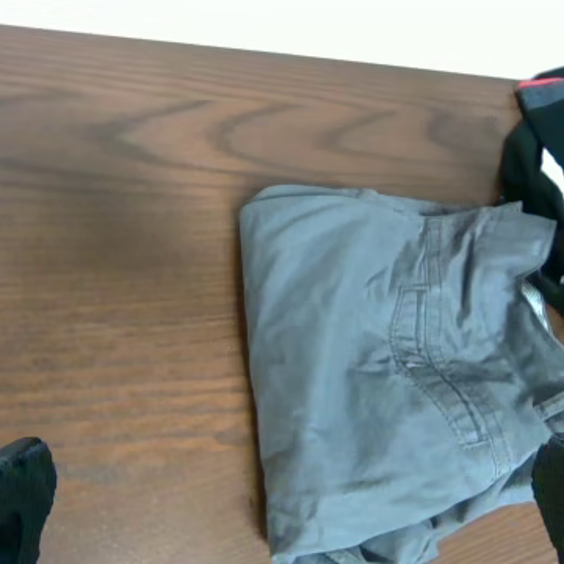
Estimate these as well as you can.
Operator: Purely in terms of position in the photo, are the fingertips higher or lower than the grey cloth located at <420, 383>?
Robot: lower
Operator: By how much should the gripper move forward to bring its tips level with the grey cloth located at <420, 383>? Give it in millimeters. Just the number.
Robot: 218
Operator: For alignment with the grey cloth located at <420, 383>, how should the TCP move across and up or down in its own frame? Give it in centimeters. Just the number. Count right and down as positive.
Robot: +8.6, +14.7
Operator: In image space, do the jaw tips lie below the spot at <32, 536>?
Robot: no
